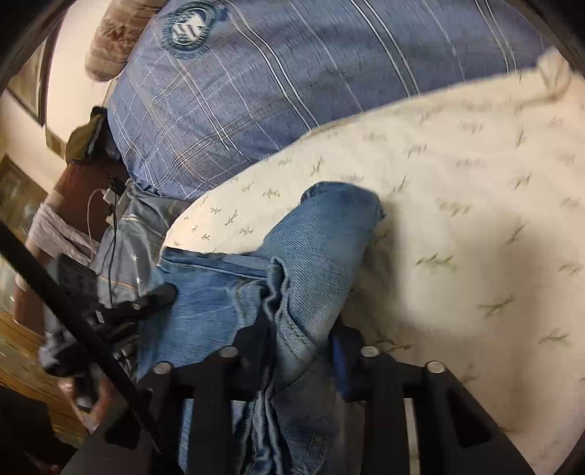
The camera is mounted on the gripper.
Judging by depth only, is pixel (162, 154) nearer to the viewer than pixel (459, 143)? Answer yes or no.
no
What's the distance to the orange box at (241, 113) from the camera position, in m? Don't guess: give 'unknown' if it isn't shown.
unknown
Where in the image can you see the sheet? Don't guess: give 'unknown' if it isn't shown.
(457, 219)
